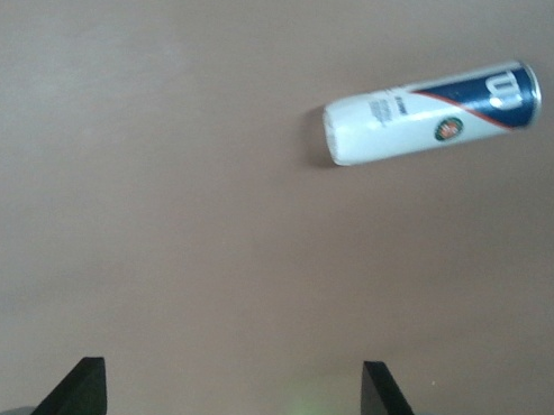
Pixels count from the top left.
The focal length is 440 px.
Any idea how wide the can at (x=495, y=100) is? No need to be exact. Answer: 7 centimeters
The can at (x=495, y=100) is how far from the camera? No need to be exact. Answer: 44 centimeters
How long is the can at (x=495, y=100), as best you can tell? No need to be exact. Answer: 22 centimeters
